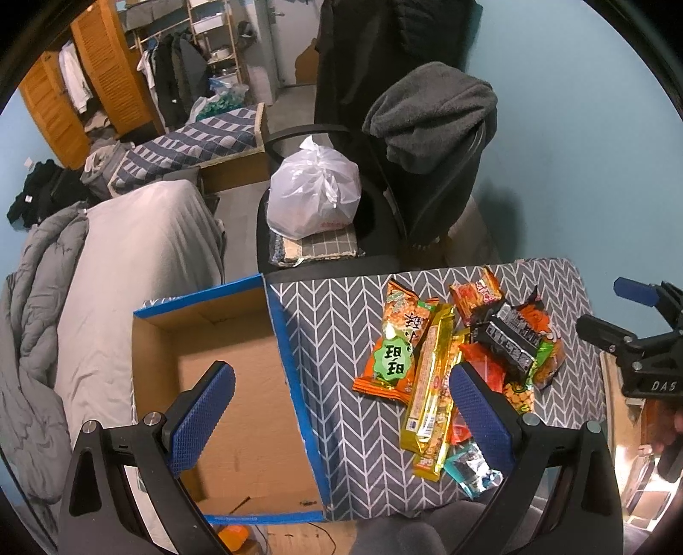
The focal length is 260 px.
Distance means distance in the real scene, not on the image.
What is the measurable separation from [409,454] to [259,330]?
0.298m

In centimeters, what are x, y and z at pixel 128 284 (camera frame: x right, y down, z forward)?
(-77.0, -1.0, 72.4)

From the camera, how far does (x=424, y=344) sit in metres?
0.357

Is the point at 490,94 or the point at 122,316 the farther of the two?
the point at 122,316

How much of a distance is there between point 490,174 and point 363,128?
0.495m

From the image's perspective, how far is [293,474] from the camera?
304 millimetres

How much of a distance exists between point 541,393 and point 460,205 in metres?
0.478

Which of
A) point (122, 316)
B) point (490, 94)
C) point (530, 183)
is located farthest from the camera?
point (122, 316)

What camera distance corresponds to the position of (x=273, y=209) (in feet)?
2.132

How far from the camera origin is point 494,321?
31.7 cm

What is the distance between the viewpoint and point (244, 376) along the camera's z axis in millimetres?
367

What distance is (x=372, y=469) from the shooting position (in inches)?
12.08

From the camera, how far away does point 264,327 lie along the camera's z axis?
39.7cm

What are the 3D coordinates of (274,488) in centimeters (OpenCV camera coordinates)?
(-9.7, 29.7, 29.3)

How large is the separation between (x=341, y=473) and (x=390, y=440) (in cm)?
8.7

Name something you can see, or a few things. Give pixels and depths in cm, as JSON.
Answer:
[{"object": "empty blue cardboard box", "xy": [249, 413], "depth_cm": 34.4}, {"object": "yellow packet", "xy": [431, 384], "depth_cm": 32.0}]

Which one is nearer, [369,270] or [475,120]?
[475,120]

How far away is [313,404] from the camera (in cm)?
35.1
